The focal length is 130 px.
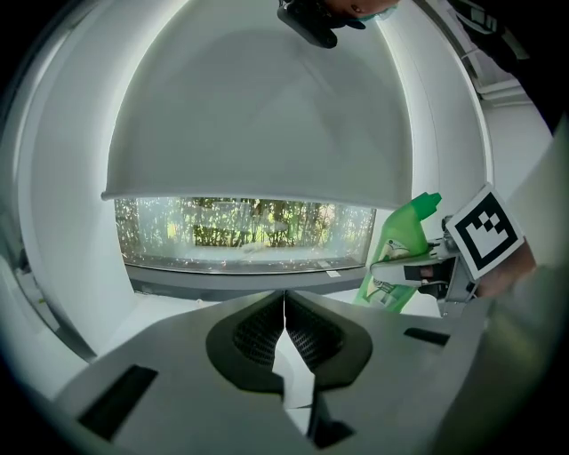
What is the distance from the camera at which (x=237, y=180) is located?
0.212 metres

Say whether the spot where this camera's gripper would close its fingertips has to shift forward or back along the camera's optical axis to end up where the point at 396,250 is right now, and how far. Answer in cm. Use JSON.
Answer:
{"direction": "forward", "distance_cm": 3.9}

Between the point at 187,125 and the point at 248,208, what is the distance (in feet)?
0.993

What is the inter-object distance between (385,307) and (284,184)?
0.846 ft

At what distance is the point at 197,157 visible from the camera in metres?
0.187

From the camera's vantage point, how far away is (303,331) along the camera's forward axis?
7.9cm

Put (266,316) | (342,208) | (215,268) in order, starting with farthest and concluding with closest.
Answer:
(342,208), (215,268), (266,316)

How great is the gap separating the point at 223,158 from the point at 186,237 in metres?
0.386

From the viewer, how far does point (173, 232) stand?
1.385 feet

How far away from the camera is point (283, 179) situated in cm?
22.5

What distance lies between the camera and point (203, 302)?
0.335 m

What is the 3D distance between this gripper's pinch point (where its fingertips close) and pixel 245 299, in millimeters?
42

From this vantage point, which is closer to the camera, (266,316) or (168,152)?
(266,316)

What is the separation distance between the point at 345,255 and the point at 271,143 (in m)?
0.542

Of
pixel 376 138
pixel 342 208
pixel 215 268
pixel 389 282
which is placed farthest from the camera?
pixel 342 208

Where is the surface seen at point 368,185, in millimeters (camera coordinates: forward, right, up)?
(260, 186, 92)

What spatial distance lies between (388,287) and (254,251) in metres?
0.420

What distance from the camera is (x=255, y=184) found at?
0.219 m

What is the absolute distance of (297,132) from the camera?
0.209 metres

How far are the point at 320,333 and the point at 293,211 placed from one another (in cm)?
42.9

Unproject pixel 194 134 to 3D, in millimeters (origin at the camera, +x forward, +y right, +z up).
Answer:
(176, -152, 157)

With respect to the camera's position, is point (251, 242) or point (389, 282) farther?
point (251, 242)

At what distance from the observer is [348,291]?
441 millimetres

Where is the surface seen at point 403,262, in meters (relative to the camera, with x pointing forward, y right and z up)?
(0.130, 0.146, -0.044)

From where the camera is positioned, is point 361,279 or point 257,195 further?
point 361,279

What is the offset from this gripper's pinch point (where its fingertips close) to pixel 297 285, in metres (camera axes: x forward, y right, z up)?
(0.290, 0.034, -0.132)

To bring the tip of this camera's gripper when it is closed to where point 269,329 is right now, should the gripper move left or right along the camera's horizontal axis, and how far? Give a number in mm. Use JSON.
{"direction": "left", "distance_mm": 18}
